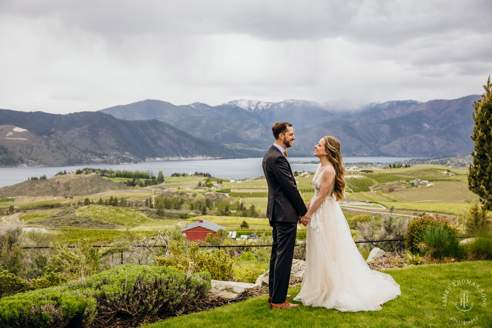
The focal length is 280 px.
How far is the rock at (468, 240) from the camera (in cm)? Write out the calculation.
Edges: (459, 243), (475, 238)
True size ≈ 41.2 cm
Apparent size = sqrt((475 - 459)^2 + (243 - 238)^2) = 17 px
Distance from the camera = focal length * true size / apparent size = 280 * 41.2 / 17 = 678.6 cm
